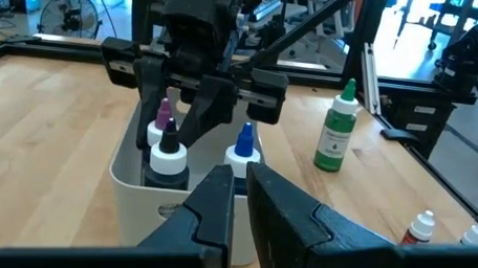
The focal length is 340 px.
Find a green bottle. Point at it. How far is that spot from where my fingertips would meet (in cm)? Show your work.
Where the fingertips would meet: at (237, 171), depth ≈ 11.0 cm
Green bottle: at (342, 118), depth ≈ 40.9 cm
Forward = object depth − fingertip depth = 40.9 − 11.0 = 29.9 cm
Right of the fingertips ≈ 15.4 cm
Down from the fingertips ≈ -1.2 cm
Distance = √(forward² + right² + down²) = √(29.9² + 15.4² + (-1.2)²) = 33.7 cm
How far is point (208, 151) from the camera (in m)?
0.444
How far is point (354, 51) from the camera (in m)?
0.706
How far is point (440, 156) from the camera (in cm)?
231.4
